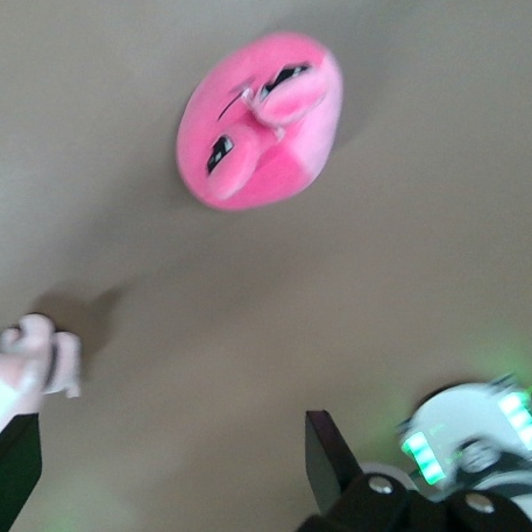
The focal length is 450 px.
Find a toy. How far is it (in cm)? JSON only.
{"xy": [255, 136], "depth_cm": 37.3}
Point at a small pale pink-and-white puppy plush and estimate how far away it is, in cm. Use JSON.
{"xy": [5, 383], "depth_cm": 55.1}
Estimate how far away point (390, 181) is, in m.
0.549
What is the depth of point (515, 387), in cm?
67.5
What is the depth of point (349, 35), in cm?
48.0
